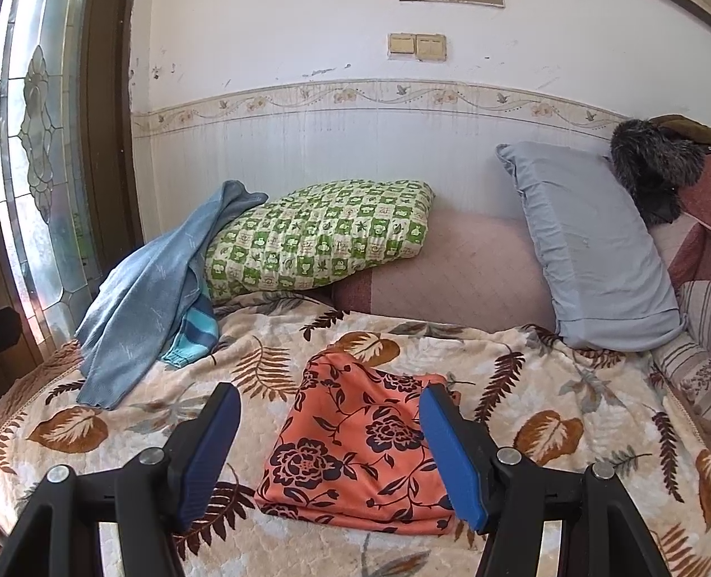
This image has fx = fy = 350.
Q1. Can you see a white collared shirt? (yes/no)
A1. no

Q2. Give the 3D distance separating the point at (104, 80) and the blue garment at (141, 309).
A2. Close to 37.2 inches.

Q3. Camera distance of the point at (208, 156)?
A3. The depth is 43.4 inches.

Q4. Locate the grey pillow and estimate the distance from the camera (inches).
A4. (584, 248), 24.7 inches

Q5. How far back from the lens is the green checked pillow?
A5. 28.9 inches, roughly.

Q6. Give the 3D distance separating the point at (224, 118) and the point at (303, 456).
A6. Around 43.9 inches, point to point.

